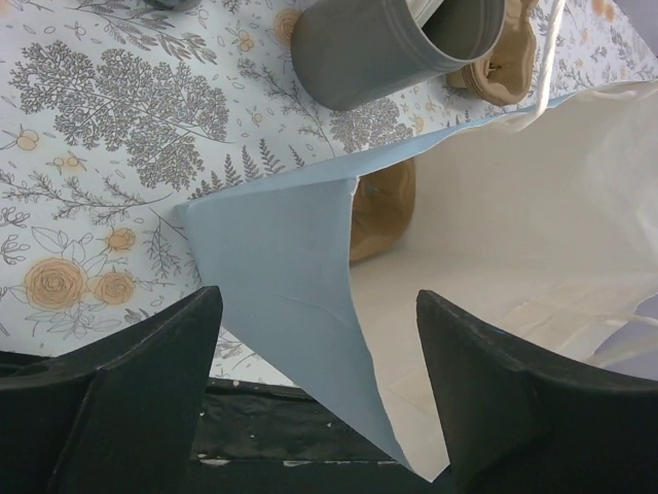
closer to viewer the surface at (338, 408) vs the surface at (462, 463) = surface at (462, 463)
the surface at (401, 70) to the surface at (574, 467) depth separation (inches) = 9.7
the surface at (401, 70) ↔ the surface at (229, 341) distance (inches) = 10.9
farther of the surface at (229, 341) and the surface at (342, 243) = surface at (229, 341)
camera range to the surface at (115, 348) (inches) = 3.5
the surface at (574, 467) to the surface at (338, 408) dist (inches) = 5.0
